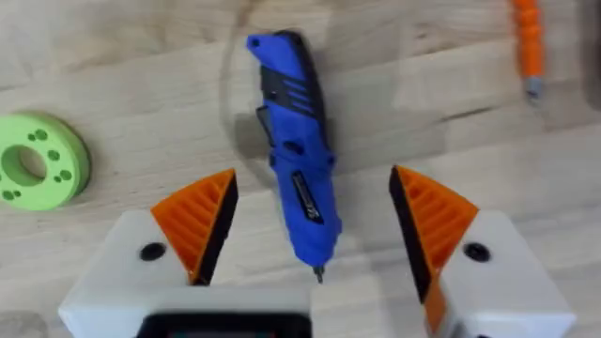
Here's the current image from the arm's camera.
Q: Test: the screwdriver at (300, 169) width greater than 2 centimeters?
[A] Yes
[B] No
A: A
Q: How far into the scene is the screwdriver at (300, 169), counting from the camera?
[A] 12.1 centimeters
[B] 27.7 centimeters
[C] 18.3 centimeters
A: B
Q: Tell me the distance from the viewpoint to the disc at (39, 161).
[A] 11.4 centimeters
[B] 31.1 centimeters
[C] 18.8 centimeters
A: B
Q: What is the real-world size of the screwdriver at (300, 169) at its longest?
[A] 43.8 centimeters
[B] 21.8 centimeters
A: B
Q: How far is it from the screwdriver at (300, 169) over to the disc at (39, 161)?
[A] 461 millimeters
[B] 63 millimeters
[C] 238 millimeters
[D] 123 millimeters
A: C
